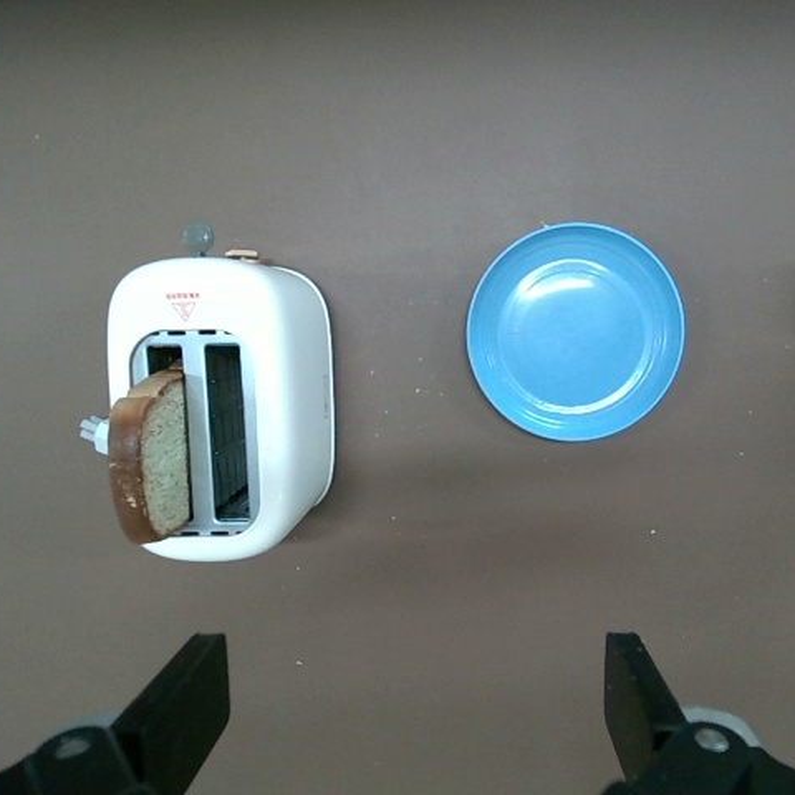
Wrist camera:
> Looking at a transparency of this image from its reverse side, is the toaster to the left or right?
right
> Which word, right or left, makes 'the toaster is not to the ___ of the gripper' false from the camera's view?
left
